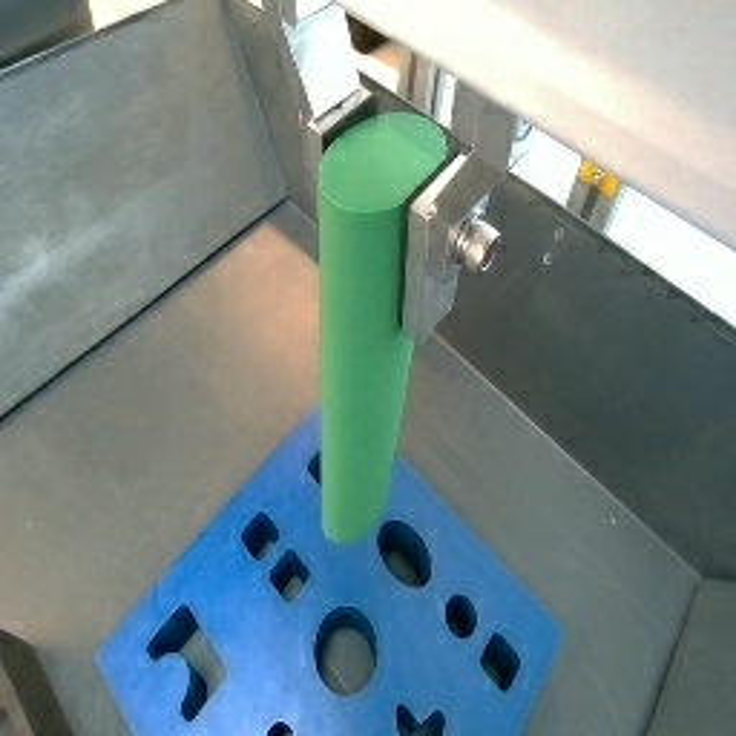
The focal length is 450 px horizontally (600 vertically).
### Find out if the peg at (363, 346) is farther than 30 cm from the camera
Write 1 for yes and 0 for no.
0

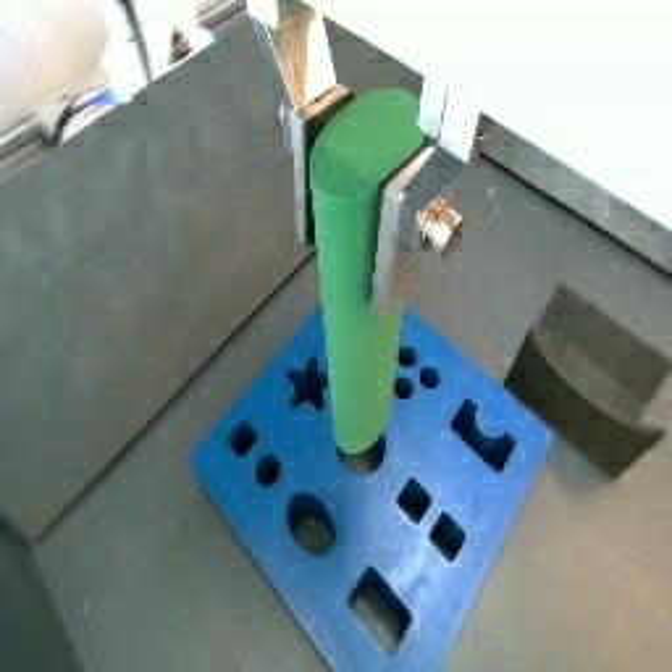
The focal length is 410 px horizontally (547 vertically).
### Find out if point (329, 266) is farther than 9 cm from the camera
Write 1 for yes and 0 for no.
1

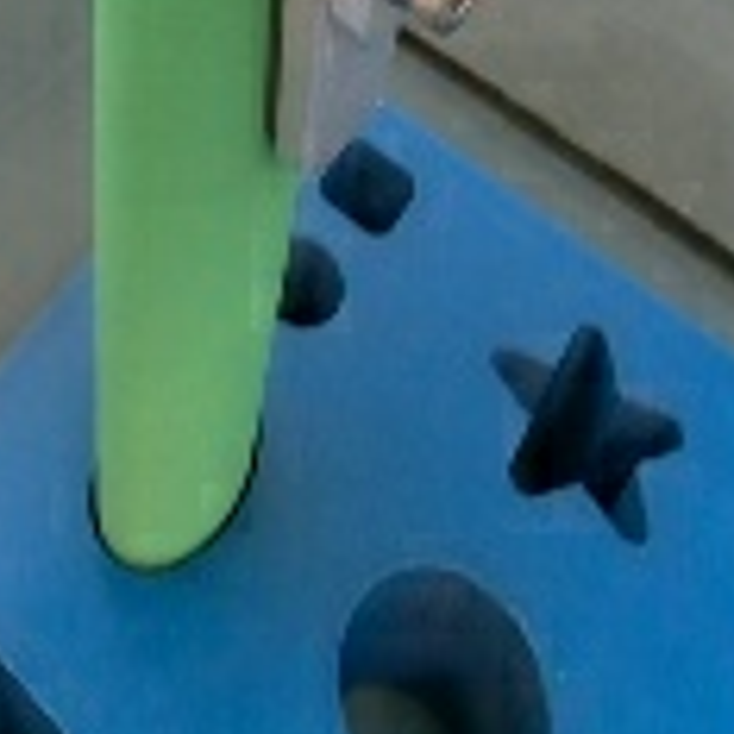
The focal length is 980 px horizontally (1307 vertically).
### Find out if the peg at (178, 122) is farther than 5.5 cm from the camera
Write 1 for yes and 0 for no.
1

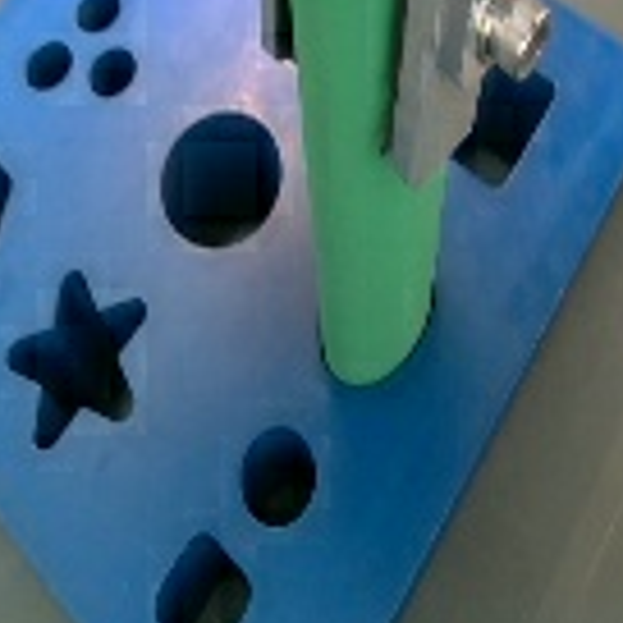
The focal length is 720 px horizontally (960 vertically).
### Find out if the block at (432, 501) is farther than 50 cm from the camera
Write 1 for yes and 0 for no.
0

